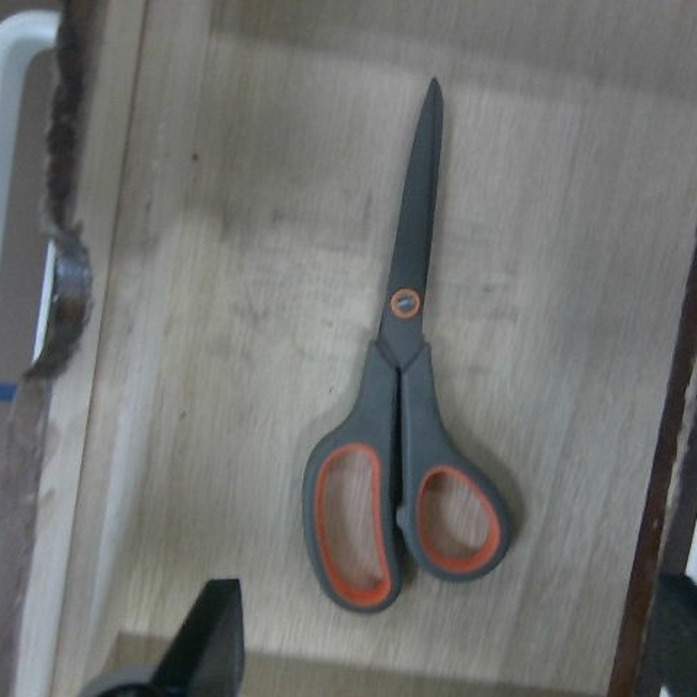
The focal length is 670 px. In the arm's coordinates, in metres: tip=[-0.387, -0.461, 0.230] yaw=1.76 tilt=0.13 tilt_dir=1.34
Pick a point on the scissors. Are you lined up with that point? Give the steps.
Scissors: pixel (392, 434)
Going straight down, the gripper lands at: (393, 460)
Gap right in the picture ≈ 0.001 m
Gap up in the picture ≈ 0.009 m
Picture right, in the arm's axes = (cos(yaw), sin(yaw)) = (cos(1.76), sin(1.76)) = (-0.188, 0.982)
Picture up, in the arm's axes = (-sin(yaw), cos(yaw)) = (-0.982, -0.188)
Move = gap right × picture right + gap up × picture up = 0.001 × (-0.188, 0.982) + 0.009 × (-0.982, -0.188) = (-0.009, -0.001) m
New position = tip + move = (-0.387, -0.461) + (-0.009, -0.001) = (-0.396, -0.462) m
Length of the move = √((-0.009)² + (-0.001)²) = 0.009 m
Lined up (within 0.02 m)? 0.009 < 0.02, so yes
